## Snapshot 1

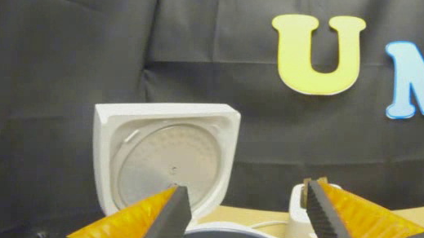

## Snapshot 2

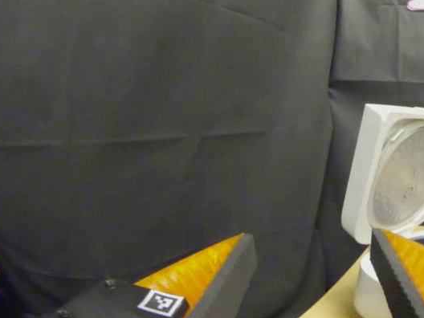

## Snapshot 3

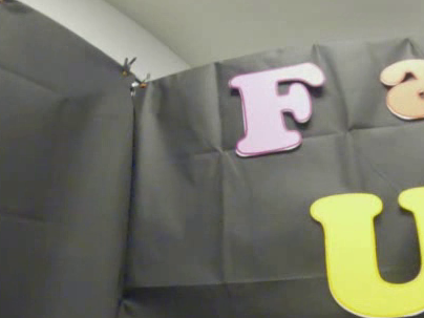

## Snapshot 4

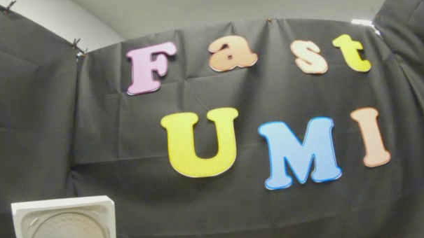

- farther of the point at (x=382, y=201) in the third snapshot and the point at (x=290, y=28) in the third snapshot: the point at (x=290, y=28) in the third snapshot
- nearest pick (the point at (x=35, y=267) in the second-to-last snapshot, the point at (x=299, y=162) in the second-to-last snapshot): the point at (x=35, y=267) in the second-to-last snapshot
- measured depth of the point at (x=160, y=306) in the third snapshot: 80 centimetres
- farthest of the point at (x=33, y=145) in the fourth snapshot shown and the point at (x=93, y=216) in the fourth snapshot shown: the point at (x=33, y=145) in the fourth snapshot shown
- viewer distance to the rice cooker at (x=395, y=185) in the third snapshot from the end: 33 centimetres
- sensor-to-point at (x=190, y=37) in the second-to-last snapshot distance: 279 centimetres
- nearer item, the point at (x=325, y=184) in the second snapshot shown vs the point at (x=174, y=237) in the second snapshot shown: the point at (x=174, y=237) in the second snapshot shown
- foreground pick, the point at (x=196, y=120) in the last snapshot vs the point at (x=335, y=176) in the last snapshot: the point at (x=335, y=176) in the last snapshot
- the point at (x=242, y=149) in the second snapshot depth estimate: 78 centimetres
